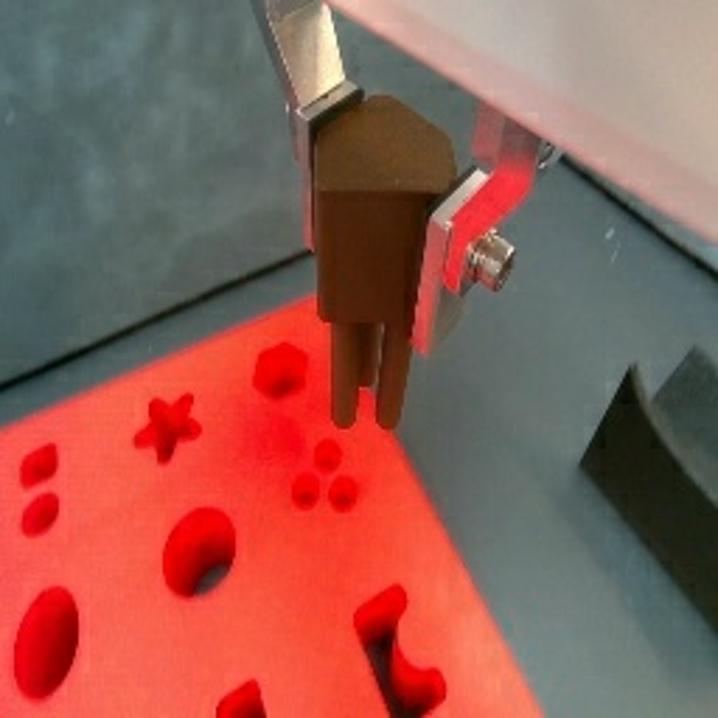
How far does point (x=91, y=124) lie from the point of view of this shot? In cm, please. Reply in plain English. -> I'd estimate 34.2 centimetres.
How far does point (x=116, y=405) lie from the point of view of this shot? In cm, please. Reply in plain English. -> I'd estimate 26.2 centimetres.
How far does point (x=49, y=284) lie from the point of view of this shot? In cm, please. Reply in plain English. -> I'd estimate 33.5 centimetres.
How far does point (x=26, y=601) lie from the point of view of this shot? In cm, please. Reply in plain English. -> I'd estimate 20.2 centimetres.
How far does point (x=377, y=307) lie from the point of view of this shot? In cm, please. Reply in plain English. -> I'd estimate 13.9 centimetres.
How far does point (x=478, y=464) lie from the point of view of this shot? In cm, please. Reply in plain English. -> I'd estimate 30.1 centimetres.
